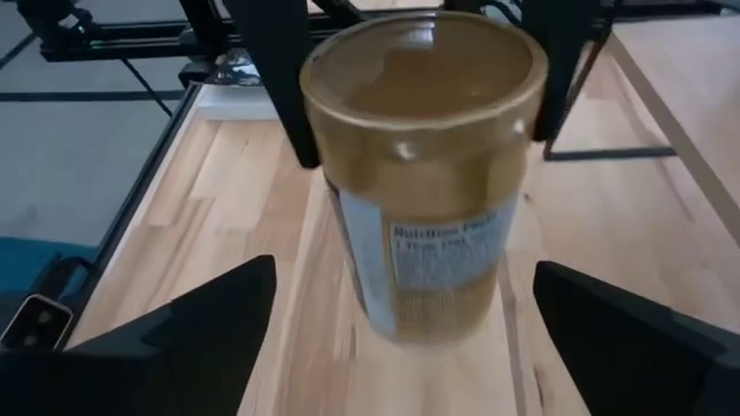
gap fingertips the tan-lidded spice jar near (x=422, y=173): 1.6 inches
